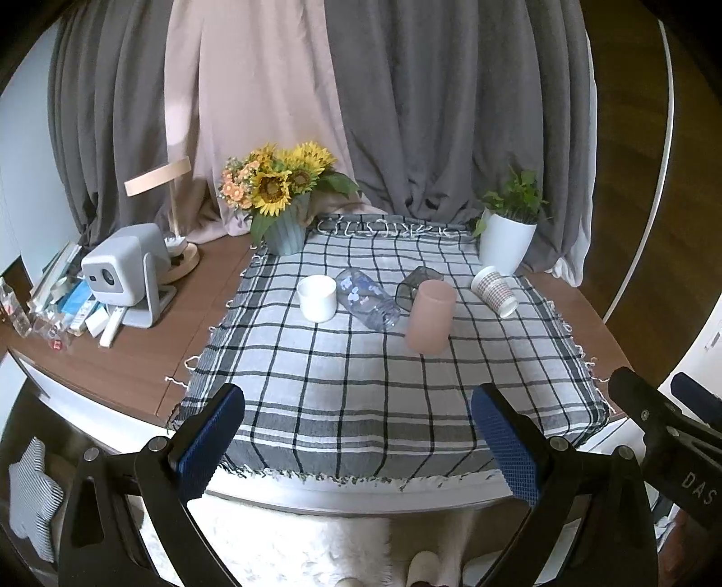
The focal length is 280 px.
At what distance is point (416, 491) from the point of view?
471 millimetres

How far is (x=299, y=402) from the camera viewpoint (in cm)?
36.7

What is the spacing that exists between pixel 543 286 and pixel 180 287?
92.4cm

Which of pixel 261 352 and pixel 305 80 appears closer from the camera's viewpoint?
pixel 261 352

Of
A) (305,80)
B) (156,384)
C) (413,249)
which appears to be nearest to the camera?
(156,384)

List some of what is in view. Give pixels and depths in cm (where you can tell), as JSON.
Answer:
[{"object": "white plant pot", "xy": [507, 241], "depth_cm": 57.3}, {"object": "pink cup", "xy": [430, 316], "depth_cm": 39.7}, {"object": "white cup", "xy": [317, 297], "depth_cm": 45.0}, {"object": "patterned paper cup", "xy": [495, 290], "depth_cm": 50.3}, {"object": "clear patterned cup", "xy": [368, 304]}, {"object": "dark glass cup", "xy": [413, 281]}]

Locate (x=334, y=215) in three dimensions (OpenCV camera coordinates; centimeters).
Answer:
(-6.5, -26.1, 75.9)

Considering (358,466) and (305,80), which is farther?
(305,80)

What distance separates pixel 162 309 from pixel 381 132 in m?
0.66

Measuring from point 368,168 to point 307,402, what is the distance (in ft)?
2.09

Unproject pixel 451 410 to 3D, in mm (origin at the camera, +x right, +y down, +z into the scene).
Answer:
(132, 146, 357)

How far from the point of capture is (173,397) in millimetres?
353

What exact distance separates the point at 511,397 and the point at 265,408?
1.206 ft

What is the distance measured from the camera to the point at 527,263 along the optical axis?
673 mm

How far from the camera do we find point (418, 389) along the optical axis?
38.7cm

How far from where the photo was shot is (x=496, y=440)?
8.3 centimetres

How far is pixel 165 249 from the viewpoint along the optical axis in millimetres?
484

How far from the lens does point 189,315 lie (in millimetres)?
501
